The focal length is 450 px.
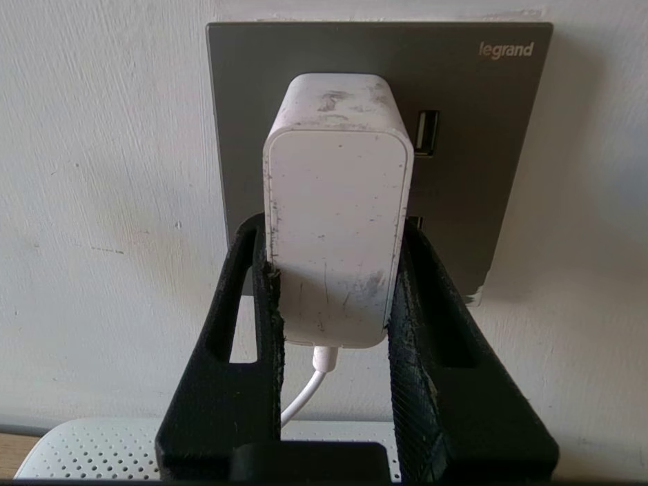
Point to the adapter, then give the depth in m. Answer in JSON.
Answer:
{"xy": [336, 202], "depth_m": 0.100}

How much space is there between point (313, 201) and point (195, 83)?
7.0 cm

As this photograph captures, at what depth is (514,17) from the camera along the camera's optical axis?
0.13 m

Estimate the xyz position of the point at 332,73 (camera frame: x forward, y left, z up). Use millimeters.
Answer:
(127, -2, 47)

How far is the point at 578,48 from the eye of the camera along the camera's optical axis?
0.428 feet

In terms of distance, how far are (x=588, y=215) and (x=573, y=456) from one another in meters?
0.12

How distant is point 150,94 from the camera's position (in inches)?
5.65

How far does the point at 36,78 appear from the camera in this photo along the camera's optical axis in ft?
0.47

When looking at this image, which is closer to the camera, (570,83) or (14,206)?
(570,83)

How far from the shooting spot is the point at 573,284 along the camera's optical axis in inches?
6.55

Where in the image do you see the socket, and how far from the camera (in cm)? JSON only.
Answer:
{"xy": [488, 133], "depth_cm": 13.5}

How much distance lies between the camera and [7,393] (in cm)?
22.4

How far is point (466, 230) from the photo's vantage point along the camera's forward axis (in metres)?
0.15

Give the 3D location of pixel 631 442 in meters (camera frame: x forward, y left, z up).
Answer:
(0.202, -0.131, -0.086)

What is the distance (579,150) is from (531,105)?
0.083 feet

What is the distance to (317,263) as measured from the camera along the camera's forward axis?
0.11m

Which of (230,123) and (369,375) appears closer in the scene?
(230,123)

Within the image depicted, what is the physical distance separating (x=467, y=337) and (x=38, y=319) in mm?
195

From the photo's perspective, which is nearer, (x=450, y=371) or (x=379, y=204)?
(x=450, y=371)
